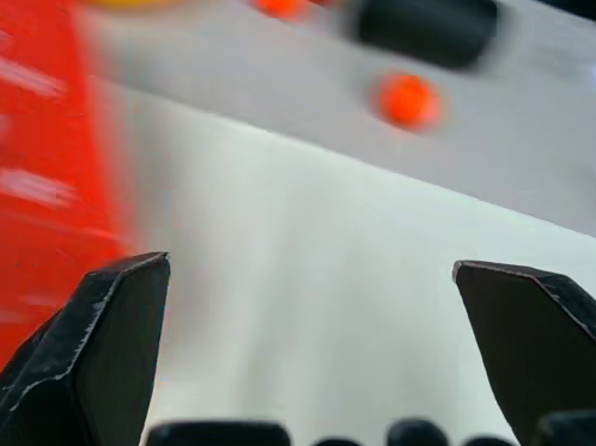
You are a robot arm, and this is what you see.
The range from the camera to the surface at (x=542, y=401) is 7 cm.
The range from the camera to the surface at (x=541, y=401) is 7 cm.
The range from the camera to the surface at (x=543, y=321) is 7 cm.
